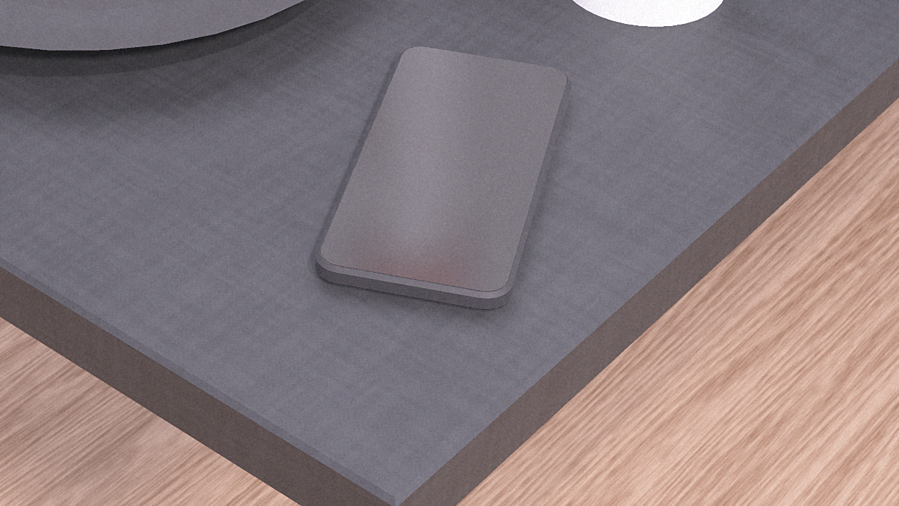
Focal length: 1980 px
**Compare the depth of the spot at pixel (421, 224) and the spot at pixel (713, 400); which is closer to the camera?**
The spot at pixel (421, 224)

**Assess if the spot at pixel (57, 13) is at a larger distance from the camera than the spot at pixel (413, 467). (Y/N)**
Y

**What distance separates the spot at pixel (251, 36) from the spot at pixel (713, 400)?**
Roughly 0.910 m

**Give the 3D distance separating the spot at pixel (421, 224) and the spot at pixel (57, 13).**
Roughly 0.202 m

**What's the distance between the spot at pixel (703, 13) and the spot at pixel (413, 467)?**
Roughly 0.302 m

